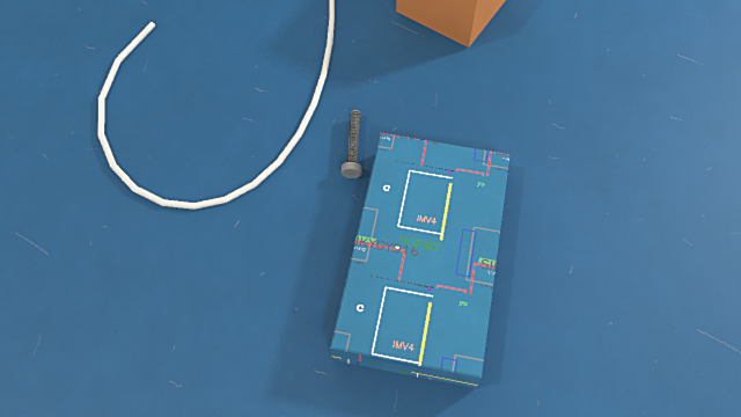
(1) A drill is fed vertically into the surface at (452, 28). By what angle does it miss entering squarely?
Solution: 90°
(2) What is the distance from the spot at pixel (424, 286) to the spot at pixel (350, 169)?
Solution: 3.2 inches
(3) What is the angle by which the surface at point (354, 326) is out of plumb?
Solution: 90°
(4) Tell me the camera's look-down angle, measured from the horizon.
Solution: 62°
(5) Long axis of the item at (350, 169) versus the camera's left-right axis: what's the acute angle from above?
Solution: 87°
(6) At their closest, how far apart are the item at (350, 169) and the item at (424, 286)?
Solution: 0.3 inches
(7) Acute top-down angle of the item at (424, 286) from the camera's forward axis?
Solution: 11°
